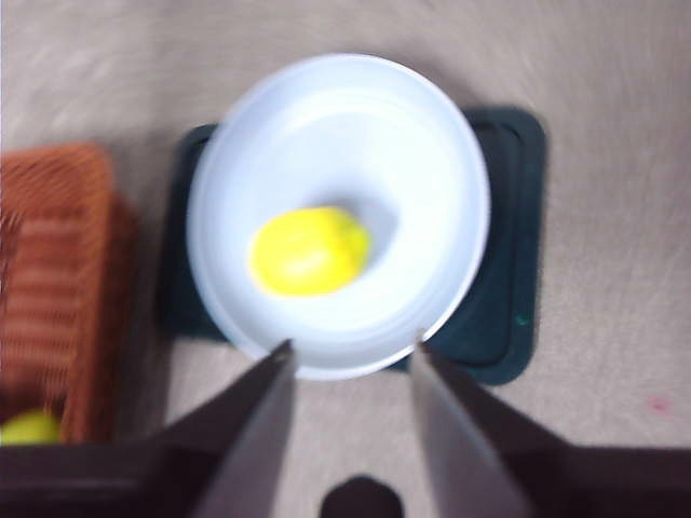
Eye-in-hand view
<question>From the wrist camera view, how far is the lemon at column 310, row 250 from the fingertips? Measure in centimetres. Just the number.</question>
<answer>14.3</answer>
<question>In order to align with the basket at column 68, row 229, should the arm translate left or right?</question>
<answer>left</answer>
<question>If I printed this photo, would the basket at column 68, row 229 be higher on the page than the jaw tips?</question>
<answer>yes</answer>
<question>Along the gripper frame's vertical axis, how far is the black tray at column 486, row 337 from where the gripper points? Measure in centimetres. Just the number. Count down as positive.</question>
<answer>+6.9</answer>
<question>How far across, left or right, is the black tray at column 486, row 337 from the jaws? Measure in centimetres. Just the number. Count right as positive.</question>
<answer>+7.3</answer>
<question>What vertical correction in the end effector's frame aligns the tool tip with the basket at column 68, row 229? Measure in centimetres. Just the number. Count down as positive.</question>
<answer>+5.5</answer>
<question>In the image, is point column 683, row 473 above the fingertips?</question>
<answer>no</answer>
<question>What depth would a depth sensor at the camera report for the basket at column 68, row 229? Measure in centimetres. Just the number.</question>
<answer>41.1</answer>
